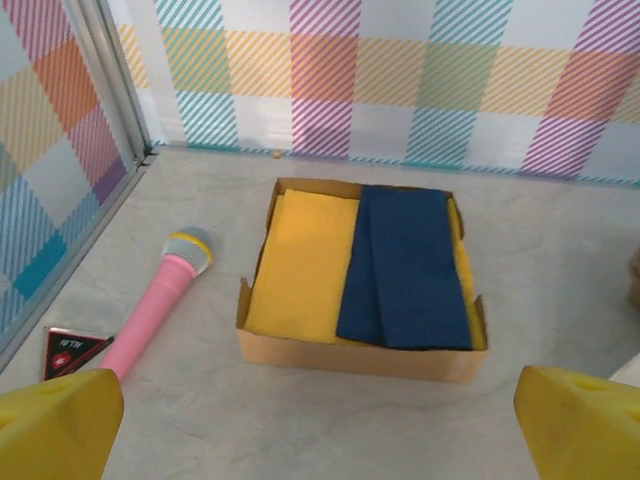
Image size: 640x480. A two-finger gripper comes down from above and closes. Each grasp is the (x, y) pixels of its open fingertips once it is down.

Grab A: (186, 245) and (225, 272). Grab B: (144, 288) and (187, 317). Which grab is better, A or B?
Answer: B

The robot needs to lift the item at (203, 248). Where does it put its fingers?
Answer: [[135, 301], [185, 320]]

